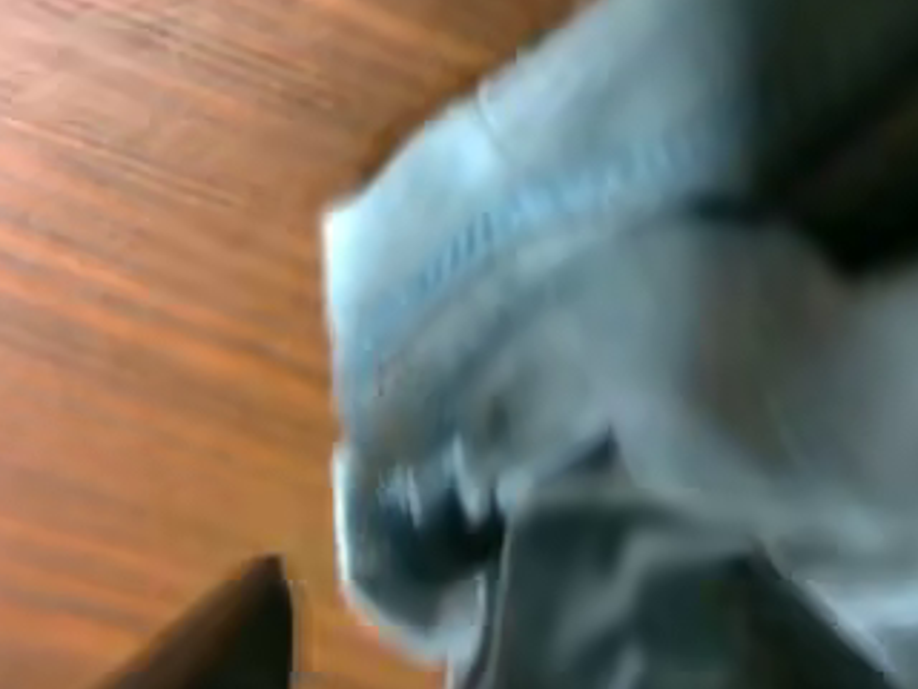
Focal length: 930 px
<question>Give me the depth of the fabric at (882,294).
A. 0.075 metres
B. 0.042 metres</question>
<answer>A</answer>
<question>Left or right of the claw is the fabric?
A. left
B. right</question>
<answer>B</answer>
<question>How much do I need to move up or down, in my own frame, to center the gripper on the fabric?
A. down: 0.037 metres
B. up: 0.037 metres</question>
<answer>B</answer>
